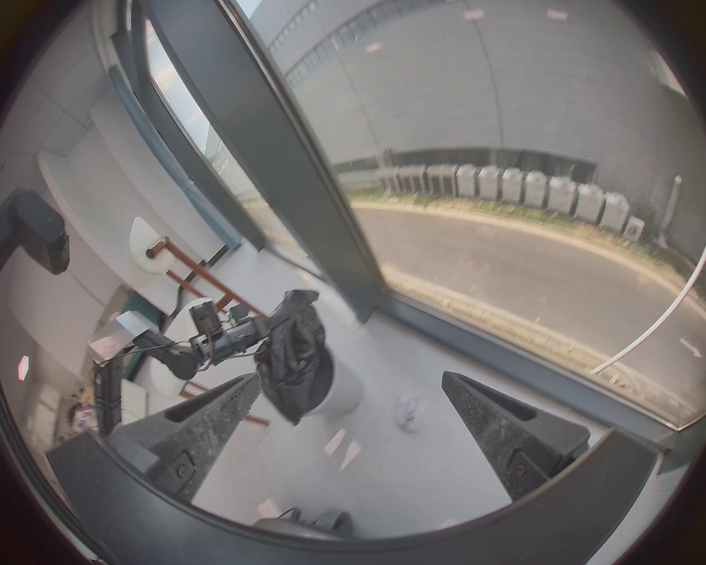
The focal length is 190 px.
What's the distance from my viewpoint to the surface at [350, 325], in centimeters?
79.6
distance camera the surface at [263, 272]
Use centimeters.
145.3
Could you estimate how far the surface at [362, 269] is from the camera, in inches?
25.5
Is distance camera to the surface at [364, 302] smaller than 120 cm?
Yes
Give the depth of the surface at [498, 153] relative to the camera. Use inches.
7.6
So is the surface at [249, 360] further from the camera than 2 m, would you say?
No
